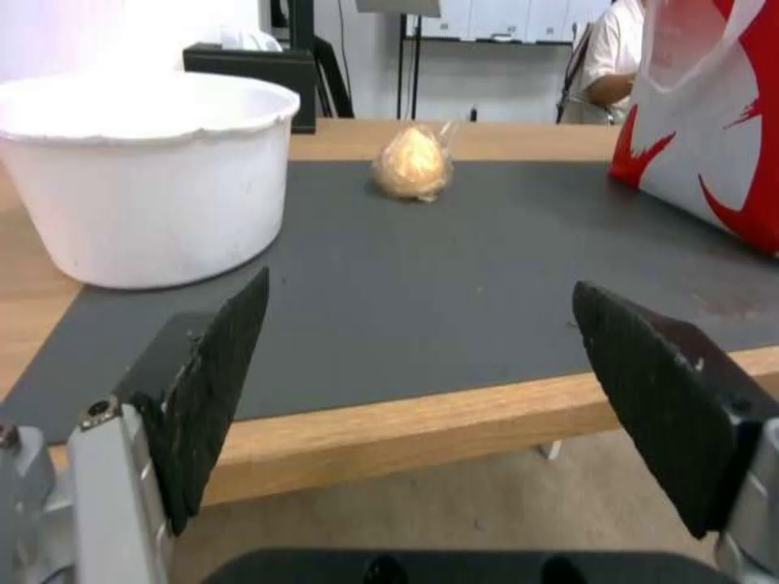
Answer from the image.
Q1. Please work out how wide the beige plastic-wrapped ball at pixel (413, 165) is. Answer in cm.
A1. Best guess: 9.1 cm.

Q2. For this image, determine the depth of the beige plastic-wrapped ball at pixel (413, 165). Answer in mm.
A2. Estimated at 456 mm.

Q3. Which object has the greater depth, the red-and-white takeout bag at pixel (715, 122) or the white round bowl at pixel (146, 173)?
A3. The red-and-white takeout bag is farther.

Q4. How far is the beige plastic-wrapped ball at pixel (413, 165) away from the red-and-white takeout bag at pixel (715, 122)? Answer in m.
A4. The distance is about 0.325 m.

